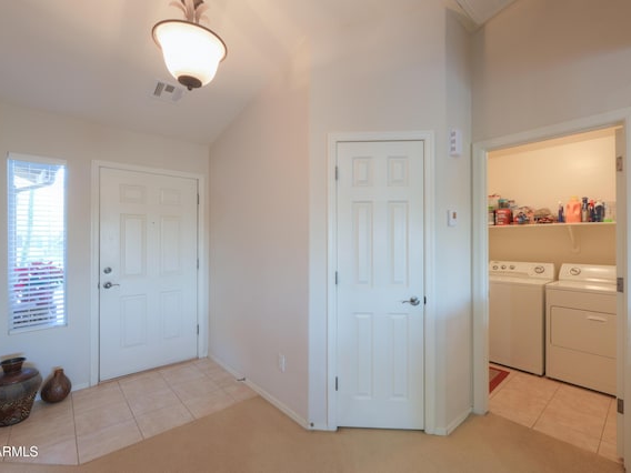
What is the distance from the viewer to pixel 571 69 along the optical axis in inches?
74.2

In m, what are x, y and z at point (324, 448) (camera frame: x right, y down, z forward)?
(0.06, 1.39, 1.93)

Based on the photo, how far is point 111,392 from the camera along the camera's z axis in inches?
105

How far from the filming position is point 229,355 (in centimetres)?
314

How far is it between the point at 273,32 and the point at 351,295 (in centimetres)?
199

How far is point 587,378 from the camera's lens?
2.65 meters

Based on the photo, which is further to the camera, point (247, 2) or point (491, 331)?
point (491, 331)

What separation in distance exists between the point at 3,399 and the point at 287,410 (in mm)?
2039

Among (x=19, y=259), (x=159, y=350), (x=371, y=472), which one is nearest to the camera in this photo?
(x=371, y=472)

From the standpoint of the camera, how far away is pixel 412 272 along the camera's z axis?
2081mm

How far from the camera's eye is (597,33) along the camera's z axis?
1782 mm

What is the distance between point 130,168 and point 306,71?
2101 millimetres

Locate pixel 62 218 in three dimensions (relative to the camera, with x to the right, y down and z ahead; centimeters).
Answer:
(-232, -17, 268)

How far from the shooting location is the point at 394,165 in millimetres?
2098

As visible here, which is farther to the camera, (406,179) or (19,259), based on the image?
(19,259)

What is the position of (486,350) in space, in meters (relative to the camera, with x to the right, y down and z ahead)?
(1.35, 0.90, 2.33)

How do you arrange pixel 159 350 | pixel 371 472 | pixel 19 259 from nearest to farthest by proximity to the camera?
1. pixel 371 472
2. pixel 19 259
3. pixel 159 350

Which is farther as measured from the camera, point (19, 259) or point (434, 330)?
point (19, 259)

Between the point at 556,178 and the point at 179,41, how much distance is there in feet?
12.6

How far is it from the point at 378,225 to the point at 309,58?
4.38 ft

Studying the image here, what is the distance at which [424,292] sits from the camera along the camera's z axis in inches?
81.2

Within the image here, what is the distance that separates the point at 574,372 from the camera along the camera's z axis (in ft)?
8.89

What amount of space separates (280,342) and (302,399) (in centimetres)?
46
